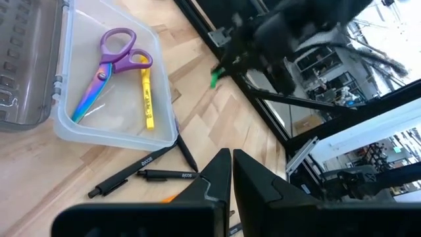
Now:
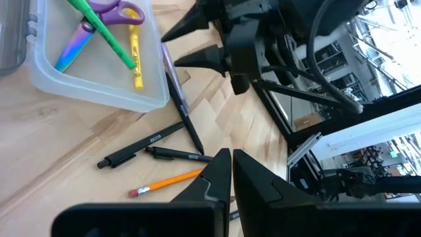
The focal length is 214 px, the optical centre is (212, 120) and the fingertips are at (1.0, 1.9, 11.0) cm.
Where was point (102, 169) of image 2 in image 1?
[93, 198]
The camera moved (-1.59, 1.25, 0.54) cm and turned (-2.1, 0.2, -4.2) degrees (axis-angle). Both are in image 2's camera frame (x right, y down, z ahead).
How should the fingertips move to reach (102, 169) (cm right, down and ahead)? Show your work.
Match in image 1: (93, 198)
Lens distortion: small
Without the rotation = (93, 198) rotated by (2.1, -0.2, 4.2) degrees = (88, 181)
Disparity in x = 88 − 102 = -14 px
Pixels from centre = 88 − 212 = -124 px
Depth = (focal length × move right − pixels from centre × move ahead) / disparity = (214 × (-1.59) − (-124) × 0.54) / (-14) = (-340.26 − (-66.96)) / (-14) = -273.3 / (-14) = 19.5 cm
Right of the camera = (x − centre x) × depth / focal length = (102 − 212) × 19.5 / 214 = -10.0 cm
Down from the camera = (y − centre y) × depth / focal length = (169 − 120) × 19.5 / 214 = 4.5 cm
From the fingertips = (right, down, depth) − fingertips = (-10.0, 4.5, 19.5) − (1.0, 1.9, 11.0) = (-11.0, 2.6, 8.5) cm
Between the fingers? no
